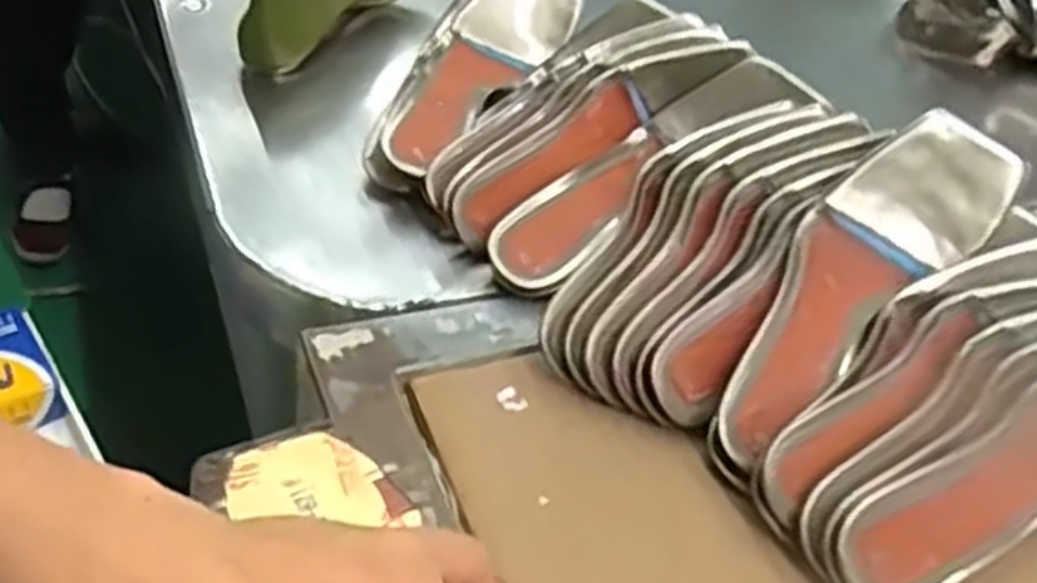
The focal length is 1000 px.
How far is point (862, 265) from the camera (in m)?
0.49
